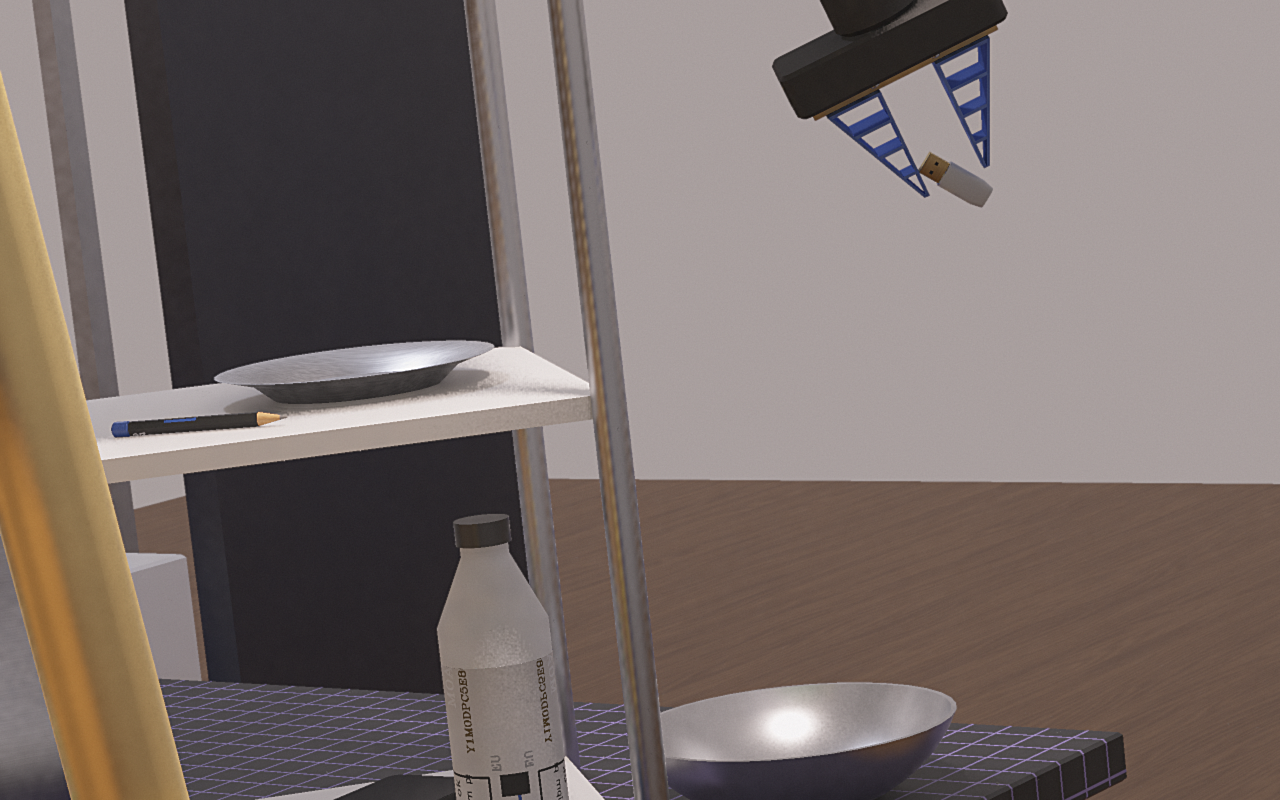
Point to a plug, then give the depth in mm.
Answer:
(956,180), 1840 mm

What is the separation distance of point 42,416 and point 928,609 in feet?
14.298

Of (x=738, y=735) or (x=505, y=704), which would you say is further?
(x=738, y=735)

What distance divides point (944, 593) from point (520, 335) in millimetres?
3869

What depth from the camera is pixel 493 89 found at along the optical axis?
2107 millimetres

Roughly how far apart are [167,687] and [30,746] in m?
0.374

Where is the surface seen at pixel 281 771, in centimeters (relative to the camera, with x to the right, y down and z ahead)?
(-22.8, 23.6, 225.8)

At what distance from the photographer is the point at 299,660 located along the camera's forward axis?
4.146 m

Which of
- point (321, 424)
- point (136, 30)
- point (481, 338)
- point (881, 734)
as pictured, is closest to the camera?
point (321, 424)

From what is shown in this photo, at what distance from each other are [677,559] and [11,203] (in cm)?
504.7

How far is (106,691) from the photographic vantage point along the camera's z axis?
61.05 inches

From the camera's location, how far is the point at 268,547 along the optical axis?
13.472 ft

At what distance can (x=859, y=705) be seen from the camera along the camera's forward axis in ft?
6.910

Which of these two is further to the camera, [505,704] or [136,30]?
[136,30]

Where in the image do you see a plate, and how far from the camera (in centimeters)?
[355,365], 204.2 centimeters

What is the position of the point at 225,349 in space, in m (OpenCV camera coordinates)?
(-0.473, -0.058, 4.053)

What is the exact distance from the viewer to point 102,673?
1549 millimetres

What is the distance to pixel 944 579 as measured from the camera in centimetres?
605.7

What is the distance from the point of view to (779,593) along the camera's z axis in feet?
19.987
